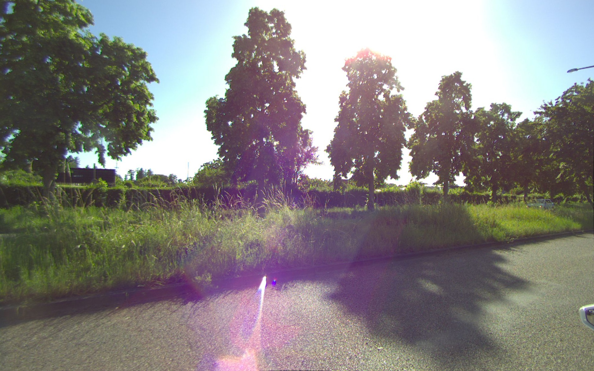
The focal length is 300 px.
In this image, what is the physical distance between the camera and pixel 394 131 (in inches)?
1066

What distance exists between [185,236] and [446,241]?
20.6ft

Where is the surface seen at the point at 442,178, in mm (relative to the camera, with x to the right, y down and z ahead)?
(16937, -1040, 36091)

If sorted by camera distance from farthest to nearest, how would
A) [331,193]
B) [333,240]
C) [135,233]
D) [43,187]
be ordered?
[331,193] → [43,187] → [333,240] → [135,233]

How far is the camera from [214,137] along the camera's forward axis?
2215 cm

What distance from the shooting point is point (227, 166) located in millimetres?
22156

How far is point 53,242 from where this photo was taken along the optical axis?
4.64m

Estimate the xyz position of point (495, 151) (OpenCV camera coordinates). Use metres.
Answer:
(27.02, -4.73, 42.01)

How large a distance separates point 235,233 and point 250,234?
409mm

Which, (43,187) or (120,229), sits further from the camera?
(43,187)

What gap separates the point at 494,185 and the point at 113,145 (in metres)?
45.4

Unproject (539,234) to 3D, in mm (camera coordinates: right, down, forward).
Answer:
(8204, 1545, 10405)

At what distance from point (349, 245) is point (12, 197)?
72.0 ft

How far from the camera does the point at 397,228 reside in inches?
317

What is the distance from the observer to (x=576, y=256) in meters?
7.24

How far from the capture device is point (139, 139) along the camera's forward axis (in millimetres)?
18266

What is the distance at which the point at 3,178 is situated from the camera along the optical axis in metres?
18.8

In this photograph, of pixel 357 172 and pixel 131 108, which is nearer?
pixel 131 108

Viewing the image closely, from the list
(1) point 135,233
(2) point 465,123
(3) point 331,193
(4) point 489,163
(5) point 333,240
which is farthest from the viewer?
(4) point 489,163

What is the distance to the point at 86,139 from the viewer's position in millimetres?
20165

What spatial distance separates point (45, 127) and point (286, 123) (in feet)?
43.9

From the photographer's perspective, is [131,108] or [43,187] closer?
[131,108]

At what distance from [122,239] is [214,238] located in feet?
4.84
